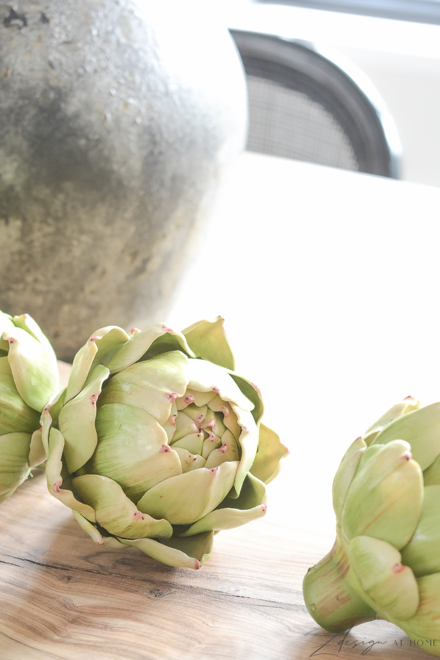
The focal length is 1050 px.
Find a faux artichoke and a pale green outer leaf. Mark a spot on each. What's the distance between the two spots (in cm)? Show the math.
Faux artichoke: pixel (159, 442), depth ≈ 43.5 cm
Pale green outer leaf: pixel (81, 421), depth ≈ 44.3 cm
Offset across the image ≈ 3.4 cm
Depth offset = 44.3 - 43.5 = 0.8 cm
Straight-line distance = √(offset across the image² + depth offset²) = √(3.4² + 0.8²) = 3.5 cm
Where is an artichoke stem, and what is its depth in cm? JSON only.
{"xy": [334, 593], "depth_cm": 44.0}
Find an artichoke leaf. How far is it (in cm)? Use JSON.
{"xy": [385, 496], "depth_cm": 40.1}
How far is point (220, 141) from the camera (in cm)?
63.8
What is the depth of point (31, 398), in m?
0.481
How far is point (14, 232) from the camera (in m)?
0.591
